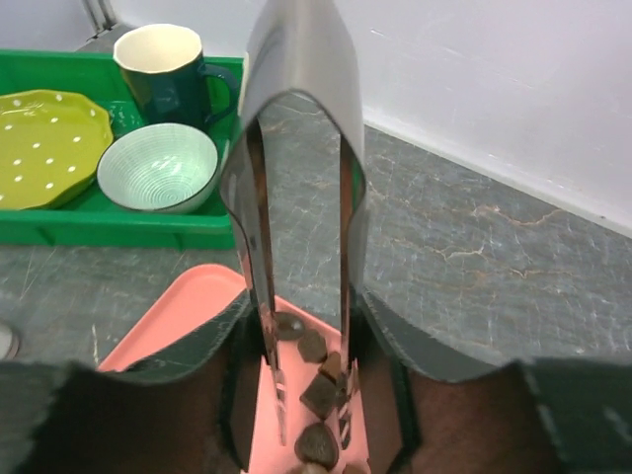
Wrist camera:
How far is it from the fingertips to the chocolate seen at (314, 446) in cm? Format: JSON
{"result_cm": 18.1}
How far apart sideways are the gripper tips and the tray seen at (204, 288), and in what direction in cm? Format: JSON Count right as positive.
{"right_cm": -9.8}
how far ahead along the gripper direction is the tray seen at (204, 288)
In cm, please. Format: JSON
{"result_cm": 11.4}
